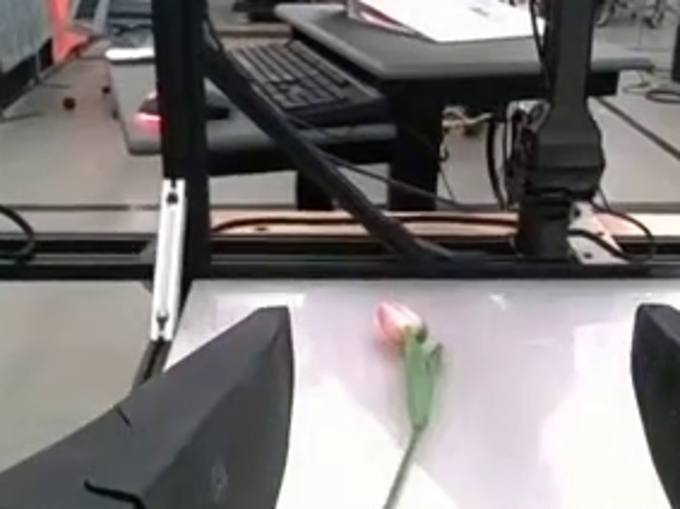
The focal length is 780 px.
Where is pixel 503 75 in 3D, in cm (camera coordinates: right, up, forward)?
(22.7, 24.8, 105.3)

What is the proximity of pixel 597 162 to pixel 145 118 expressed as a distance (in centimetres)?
58.5

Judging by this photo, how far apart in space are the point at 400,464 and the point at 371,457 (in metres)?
0.022

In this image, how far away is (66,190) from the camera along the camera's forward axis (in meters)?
3.101

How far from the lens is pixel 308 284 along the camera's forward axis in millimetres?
789

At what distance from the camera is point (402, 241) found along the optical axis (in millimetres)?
795

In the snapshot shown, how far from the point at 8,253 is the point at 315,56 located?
2.150 feet

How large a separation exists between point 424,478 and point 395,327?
0.521ft

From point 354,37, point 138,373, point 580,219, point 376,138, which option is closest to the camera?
point 138,373

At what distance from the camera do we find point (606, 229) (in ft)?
2.853

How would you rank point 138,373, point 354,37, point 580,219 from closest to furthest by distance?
1. point 138,373
2. point 580,219
3. point 354,37

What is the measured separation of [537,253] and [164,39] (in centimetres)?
42.0

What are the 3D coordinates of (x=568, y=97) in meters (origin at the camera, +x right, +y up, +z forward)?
(0.211, 0.145, 0.697)

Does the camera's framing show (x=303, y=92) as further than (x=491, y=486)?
Yes

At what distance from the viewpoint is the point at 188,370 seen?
0.278 ft

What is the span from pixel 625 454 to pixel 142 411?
1.783 ft

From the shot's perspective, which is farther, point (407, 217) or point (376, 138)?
point (376, 138)

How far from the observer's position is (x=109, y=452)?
6.8cm

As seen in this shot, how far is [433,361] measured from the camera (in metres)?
0.647

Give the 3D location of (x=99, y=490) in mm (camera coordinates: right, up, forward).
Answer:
(-18, -18, 62)

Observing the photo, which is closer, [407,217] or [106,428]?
[106,428]

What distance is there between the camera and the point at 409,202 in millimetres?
1034

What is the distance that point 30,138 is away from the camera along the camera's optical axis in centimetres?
368.1
